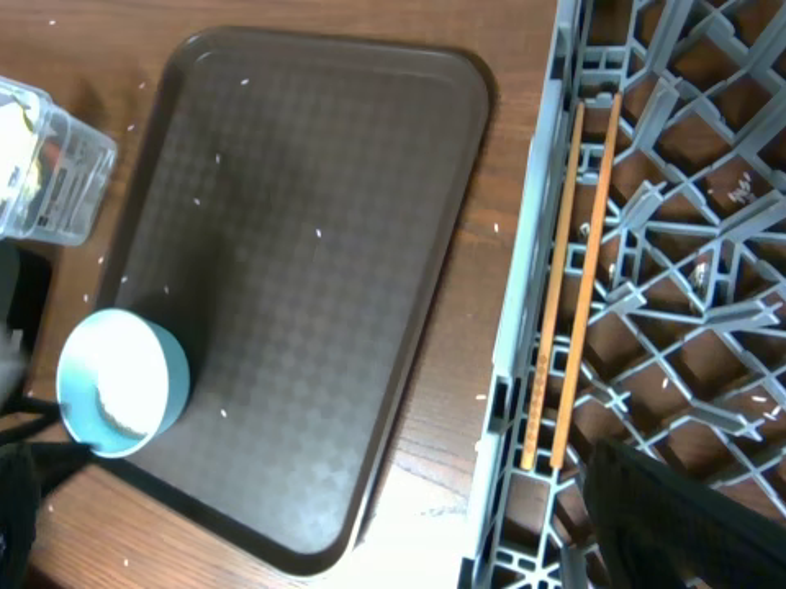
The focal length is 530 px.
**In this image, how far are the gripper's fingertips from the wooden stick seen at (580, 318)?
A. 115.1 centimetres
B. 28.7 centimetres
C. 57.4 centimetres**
B

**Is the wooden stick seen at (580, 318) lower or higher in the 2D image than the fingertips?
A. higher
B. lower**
A

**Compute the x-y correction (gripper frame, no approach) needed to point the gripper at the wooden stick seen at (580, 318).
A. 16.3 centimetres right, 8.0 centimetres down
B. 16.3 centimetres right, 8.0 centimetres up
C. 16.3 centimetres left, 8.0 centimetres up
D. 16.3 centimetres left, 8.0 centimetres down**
A

